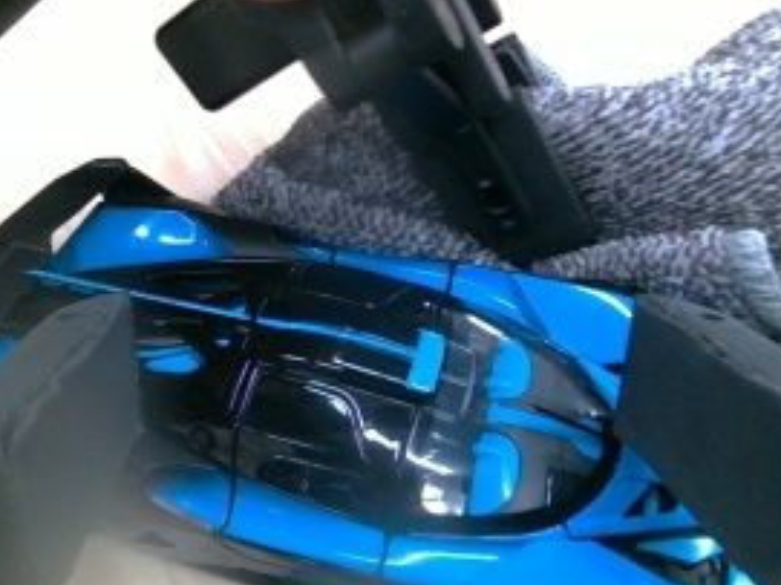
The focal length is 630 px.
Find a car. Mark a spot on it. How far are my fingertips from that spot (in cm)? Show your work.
Where the fingertips would meet: pixel (374, 341), depth ≈ 11.2 cm
Car: pixel (378, 448), depth ≈ 9.3 cm
Forward = object depth − fingertip depth = 9.3 − 11.2 = -1.9 cm
Right of the fingertips ≈ -0.1 cm
Down from the fingertips ≈ 1.5 cm
Distance = √(forward² + right² + down²) = √((-1.9)² + (-0.1)² + 1.5²) = 2.4 cm
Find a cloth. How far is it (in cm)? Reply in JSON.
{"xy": [750, 162], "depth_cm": 11.0}
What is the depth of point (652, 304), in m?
0.081
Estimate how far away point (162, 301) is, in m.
0.110
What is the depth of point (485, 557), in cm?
8.7
